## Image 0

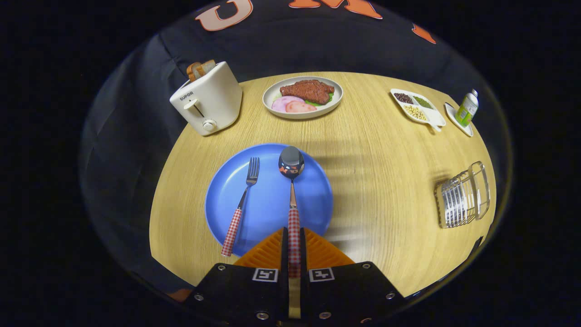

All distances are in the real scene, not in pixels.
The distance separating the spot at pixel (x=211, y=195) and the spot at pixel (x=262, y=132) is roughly 0.191 metres.
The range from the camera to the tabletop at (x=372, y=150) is 0.249 metres.
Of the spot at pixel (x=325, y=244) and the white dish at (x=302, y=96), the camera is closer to the spot at pixel (x=325, y=244).
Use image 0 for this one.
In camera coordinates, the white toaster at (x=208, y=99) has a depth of 0.250 metres.
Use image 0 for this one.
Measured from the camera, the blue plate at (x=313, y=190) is 0.221 metres away.
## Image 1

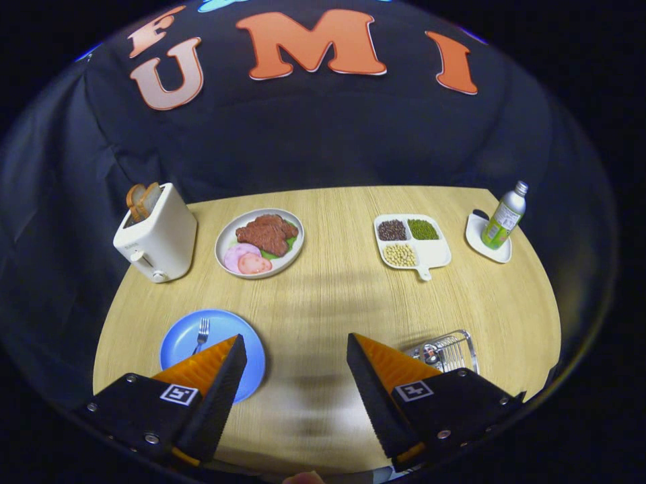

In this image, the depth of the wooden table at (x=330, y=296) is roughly 0.388 metres.
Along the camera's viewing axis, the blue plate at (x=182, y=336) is 0.311 metres out.
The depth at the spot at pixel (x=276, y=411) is 0.233 metres.
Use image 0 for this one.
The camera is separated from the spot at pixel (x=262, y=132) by 0.322 metres.
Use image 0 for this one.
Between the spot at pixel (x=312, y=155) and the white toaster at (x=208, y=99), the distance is 0.264 metres.
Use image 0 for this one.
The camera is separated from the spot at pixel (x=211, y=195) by 0.230 metres.
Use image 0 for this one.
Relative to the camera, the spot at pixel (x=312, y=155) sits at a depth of 0.268 metres.
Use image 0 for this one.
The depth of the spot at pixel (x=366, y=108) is 0.304 metres.
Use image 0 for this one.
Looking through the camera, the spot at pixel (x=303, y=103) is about 0.326 metres away.
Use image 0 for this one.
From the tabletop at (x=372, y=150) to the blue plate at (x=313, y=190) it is 0.144 metres.
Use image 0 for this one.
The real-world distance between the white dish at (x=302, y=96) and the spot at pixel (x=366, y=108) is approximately 0.166 metres.
